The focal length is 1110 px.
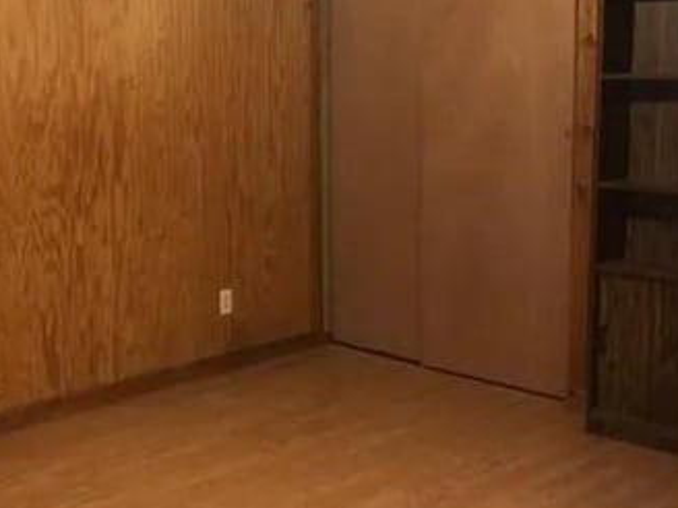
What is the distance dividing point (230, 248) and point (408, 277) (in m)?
0.83

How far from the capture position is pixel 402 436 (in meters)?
4.16

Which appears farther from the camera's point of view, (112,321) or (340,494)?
(112,321)

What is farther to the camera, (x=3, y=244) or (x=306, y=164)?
(x=306, y=164)

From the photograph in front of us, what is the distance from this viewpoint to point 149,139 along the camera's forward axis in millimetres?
4554

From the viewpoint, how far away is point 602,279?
165 inches

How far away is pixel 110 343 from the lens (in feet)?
14.8

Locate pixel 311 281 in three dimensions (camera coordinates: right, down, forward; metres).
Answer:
(-0.14, 0.13, 5.38)

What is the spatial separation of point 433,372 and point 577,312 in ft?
2.53

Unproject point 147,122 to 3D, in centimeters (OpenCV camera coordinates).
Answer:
(-79, -54, 453)

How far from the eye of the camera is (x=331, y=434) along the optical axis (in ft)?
13.7

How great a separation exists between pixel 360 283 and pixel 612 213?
145 cm

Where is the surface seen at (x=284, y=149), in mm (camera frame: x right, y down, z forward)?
(-256, -488, 5154)

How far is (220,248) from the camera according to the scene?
4.92 meters

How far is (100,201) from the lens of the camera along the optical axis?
441 cm

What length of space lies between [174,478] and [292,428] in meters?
0.64

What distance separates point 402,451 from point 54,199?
163 centimetres

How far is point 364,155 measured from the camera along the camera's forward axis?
17.1 ft

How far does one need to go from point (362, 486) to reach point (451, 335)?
4.61ft

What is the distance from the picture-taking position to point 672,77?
3938mm

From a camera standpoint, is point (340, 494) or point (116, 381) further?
point (116, 381)
